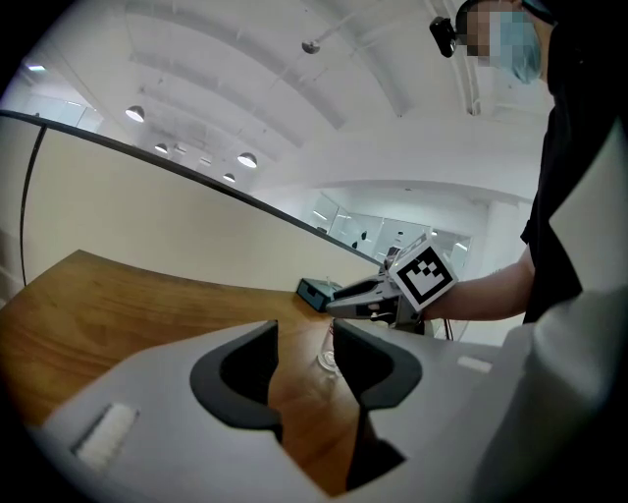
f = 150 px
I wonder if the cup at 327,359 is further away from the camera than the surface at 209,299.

No.

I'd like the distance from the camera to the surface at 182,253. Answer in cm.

30.9 cm.

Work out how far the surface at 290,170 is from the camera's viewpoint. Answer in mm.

3934 mm.

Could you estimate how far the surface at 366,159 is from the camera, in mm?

2192 mm.

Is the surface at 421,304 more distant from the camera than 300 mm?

No.

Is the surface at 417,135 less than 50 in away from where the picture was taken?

No.

